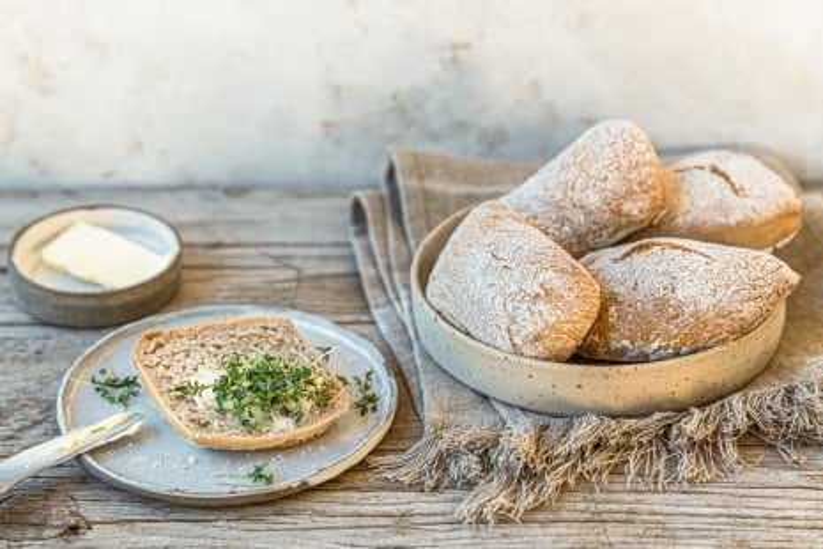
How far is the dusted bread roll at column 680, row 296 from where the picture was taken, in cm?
107.3

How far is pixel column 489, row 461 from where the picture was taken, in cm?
104.7

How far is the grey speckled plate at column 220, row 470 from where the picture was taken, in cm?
103.6

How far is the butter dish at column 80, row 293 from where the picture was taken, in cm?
117.4

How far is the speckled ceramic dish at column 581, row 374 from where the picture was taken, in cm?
105.4

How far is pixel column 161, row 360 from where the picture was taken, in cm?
109.8

